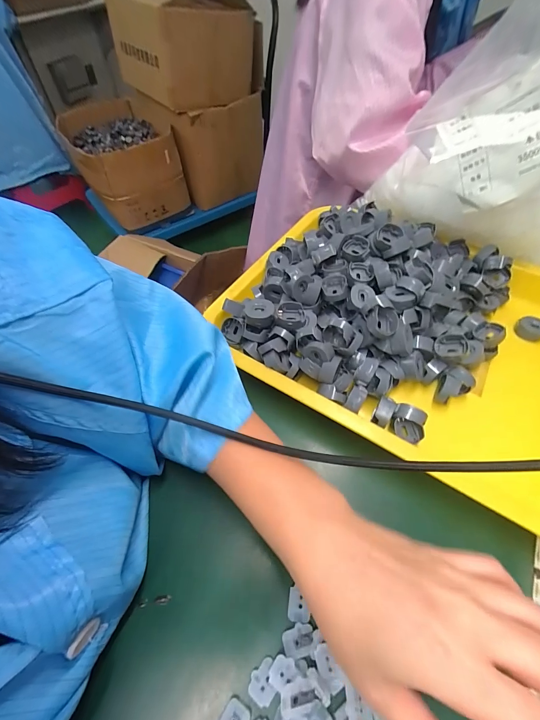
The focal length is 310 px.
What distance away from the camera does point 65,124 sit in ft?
5.110

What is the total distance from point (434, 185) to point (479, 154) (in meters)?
0.044

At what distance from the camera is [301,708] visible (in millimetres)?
175

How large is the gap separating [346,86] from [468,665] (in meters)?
0.574

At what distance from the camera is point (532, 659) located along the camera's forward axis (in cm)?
12.6

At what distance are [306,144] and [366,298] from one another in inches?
15.88

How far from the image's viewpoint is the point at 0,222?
187 millimetres

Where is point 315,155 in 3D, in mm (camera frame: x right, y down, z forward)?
(74, -329, 526)

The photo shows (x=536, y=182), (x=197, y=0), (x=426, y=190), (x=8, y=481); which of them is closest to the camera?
(x=8, y=481)

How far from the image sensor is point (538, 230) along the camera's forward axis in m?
0.347

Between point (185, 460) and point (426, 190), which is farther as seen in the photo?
point (426, 190)

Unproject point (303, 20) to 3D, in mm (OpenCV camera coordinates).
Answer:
(49, -499, 491)

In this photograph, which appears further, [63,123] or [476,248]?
[63,123]

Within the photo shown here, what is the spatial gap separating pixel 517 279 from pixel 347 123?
30.4 centimetres

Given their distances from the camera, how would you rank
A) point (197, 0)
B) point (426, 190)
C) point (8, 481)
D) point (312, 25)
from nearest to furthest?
1. point (8, 481)
2. point (426, 190)
3. point (312, 25)
4. point (197, 0)

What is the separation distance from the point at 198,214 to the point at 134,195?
33.0 cm

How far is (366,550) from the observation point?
15.9 centimetres

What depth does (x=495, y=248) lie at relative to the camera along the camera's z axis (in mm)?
357

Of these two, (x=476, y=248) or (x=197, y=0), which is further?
(x=197, y=0)

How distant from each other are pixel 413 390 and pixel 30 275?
31.8 centimetres

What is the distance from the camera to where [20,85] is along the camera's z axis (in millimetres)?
1624

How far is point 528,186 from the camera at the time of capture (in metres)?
0.300

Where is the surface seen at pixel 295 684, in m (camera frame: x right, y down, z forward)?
(0.015, 0.197, 0.179)
